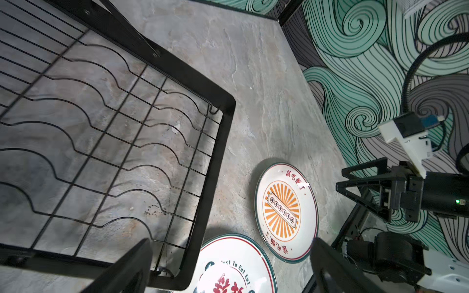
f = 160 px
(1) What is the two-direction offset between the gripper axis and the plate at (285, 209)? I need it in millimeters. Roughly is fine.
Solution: right: 128 millimetres; down: 203 millimetres
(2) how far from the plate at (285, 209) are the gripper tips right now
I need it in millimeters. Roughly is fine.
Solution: 327 millimetres
